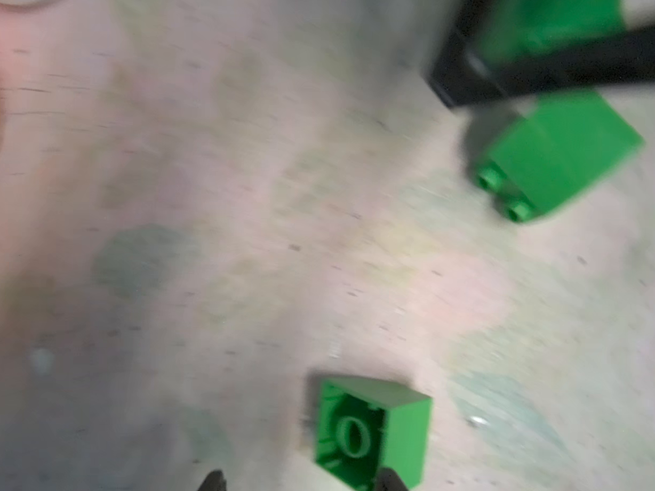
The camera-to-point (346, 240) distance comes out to 15.3 cm.
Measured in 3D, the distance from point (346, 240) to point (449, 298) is 4.7 cm.
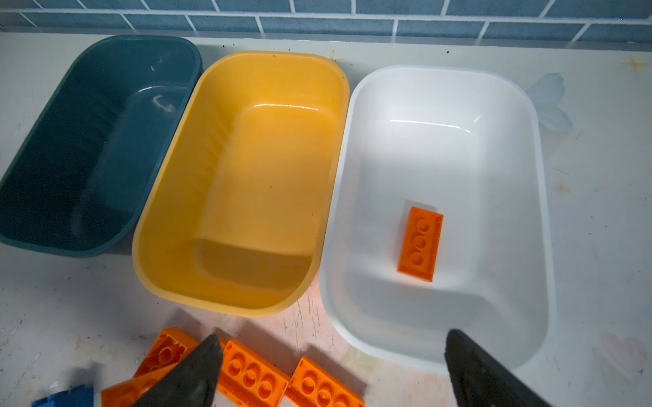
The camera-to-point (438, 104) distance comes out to 25.4 cm.
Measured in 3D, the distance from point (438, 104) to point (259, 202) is 22.5 cm.
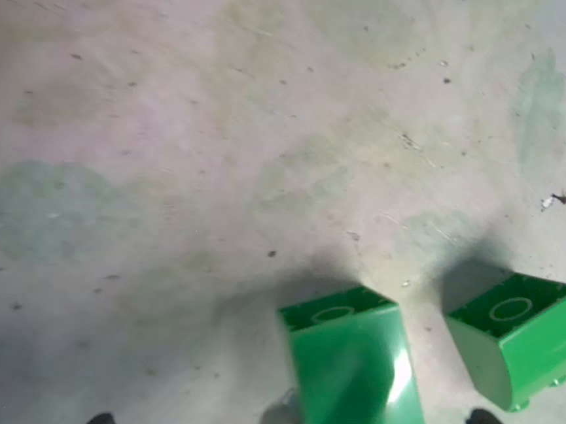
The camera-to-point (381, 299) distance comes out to 13.3 cm.
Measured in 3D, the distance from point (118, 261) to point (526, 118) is 14.9 cm.
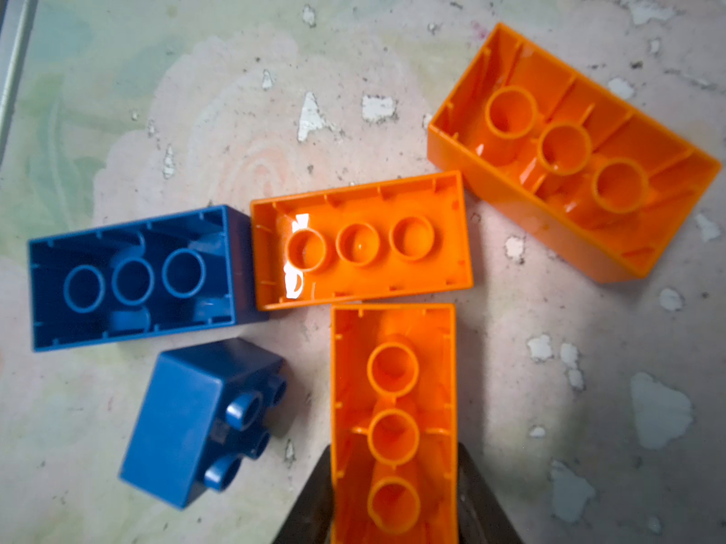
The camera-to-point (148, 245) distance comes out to 9.8 cm.
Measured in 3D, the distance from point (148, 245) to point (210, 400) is 5.0 cm.
